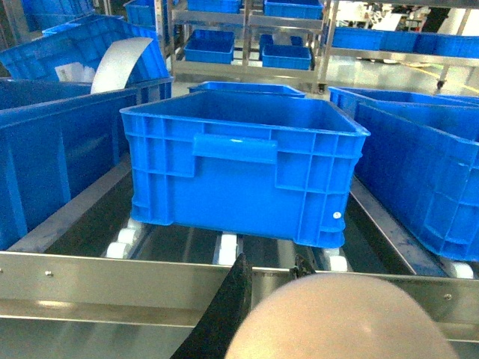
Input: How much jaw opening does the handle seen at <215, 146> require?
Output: 27 mm, roughly.
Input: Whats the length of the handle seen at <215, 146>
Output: Around 102 mm long.
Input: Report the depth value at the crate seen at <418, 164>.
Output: It's 464 mm away.
